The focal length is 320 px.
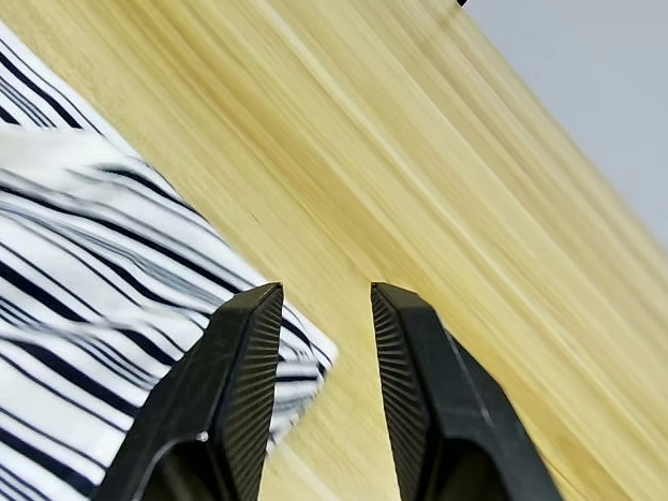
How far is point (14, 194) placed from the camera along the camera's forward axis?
0.393ft

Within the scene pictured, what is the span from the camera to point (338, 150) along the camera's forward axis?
23.5 centimetres

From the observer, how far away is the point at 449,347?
0.063 m

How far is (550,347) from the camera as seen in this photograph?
26.2 centimetres

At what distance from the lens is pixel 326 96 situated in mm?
259

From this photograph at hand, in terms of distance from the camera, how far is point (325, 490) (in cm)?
12.4

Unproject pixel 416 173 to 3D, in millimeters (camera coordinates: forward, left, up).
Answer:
(277, -69, 64)

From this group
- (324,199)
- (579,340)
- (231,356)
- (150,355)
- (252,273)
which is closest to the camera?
(231,356)

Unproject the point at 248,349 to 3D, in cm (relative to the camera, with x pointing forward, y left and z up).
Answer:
(6.5, 1.8, -2.0)

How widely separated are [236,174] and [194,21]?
0.389 ft

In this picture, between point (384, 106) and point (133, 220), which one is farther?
point (384, 106)

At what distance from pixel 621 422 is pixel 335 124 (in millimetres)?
339

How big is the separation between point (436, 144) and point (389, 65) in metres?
0.098

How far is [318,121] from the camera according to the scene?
0.239 metres

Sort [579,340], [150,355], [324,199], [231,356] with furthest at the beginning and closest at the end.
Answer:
[579,340], [324,199], [150,355], [231,356]

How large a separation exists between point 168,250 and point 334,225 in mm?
94

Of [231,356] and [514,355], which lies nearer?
[231,356]

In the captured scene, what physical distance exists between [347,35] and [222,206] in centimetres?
25.1

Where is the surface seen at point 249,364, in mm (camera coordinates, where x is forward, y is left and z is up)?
(65, 17, -23)

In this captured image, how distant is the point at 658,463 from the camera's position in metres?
0.266

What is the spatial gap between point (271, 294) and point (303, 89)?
0.671 feet

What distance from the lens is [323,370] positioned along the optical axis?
0.148 metres

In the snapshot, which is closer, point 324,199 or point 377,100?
point 324,199
